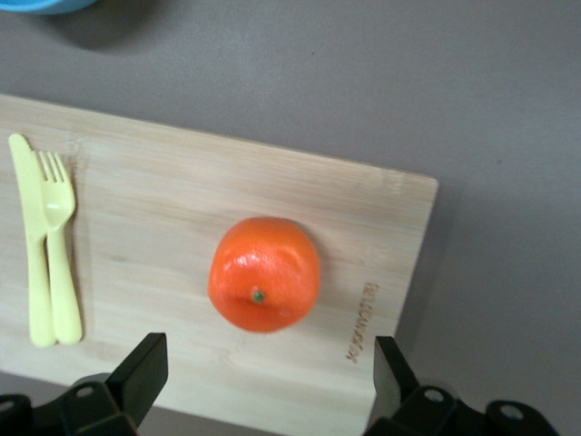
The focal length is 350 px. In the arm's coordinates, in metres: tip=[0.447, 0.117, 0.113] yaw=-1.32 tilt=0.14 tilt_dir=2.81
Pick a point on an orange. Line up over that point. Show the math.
Orange: pixel (265, 272)
Where the gripper would land: (283, 304)
Gap right in the image ≈ -0.010 m
Gap up in the image ≈ 0.021 m
Image right, in the arm's axes = (cos(yaw), sin(yaw)) = (cos(-1.32), sin(-1.32)) = (0.248, -0.969)
Image up, in the arm's axes = (-sin(yaw), cos(yaw)) = (0.969, 0.248)
Move = gap right × image right + gap up × image up = -0.010 × (0.248, -0.969) + 0.021 × (0.969, 0.248) = (0.018, 0.015) m
Target = tip + move = (0.447, 0.117) + (0.018, 0.015) = (0.465, 0.132) m
Distance to move = √(0.018² + 0.015²) = 0.023 m
Lined up already (within 0.02 m)? 0.023 ≥ 0.02, so no
